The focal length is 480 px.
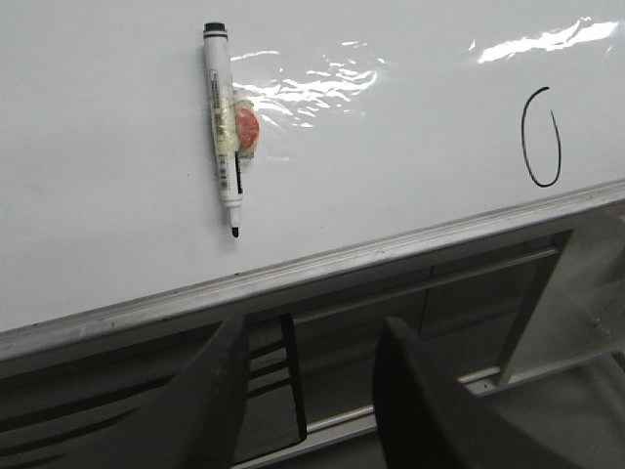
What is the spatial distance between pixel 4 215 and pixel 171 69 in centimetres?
14.0

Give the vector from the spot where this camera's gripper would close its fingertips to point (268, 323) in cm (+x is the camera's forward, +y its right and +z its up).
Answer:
(33.3, -4.1, -6.9)

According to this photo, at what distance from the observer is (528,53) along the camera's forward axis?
36.5cm

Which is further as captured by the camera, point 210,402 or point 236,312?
point 236,312

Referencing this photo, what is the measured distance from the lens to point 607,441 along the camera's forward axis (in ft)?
3.49

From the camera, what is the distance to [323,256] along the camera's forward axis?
361 mm

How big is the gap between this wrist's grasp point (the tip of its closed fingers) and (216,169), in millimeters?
234

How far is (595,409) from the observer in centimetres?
111.5

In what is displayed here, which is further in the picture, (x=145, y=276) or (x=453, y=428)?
(x=145, y=276)

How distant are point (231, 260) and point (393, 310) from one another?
230 millimetres

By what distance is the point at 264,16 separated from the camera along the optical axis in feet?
1.05

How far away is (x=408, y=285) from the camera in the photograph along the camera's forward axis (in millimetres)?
484

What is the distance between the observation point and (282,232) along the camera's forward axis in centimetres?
35.1

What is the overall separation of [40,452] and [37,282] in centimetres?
23.4

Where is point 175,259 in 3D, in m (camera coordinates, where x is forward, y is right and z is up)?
(0.336, -0.096, -0.031)

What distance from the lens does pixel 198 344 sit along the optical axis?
0.44 meters

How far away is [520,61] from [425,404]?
0.35 m

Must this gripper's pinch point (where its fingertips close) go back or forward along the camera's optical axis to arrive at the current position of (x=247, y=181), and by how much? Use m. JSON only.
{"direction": "forward", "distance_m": 0.221}

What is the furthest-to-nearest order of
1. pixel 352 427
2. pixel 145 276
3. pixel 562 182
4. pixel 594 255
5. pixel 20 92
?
pixel 352 427 > pixel 594 255 > pixel 562 182 > pixel 145 276 > pixel 20 92

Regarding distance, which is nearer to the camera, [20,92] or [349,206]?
[20,92]

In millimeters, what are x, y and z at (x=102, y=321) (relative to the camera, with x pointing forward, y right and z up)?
(330, -143, -73)

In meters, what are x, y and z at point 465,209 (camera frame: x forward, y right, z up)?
(0.382, 0.120, 0.004)

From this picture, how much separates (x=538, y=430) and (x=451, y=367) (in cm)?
58.4

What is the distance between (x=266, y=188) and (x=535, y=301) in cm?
39.6

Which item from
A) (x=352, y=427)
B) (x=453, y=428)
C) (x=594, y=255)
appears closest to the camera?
(x=453, y=428)

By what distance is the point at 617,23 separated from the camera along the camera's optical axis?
371 millimetres

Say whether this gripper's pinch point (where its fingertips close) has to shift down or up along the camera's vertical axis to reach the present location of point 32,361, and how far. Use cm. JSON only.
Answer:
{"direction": "down", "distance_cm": 6.7}
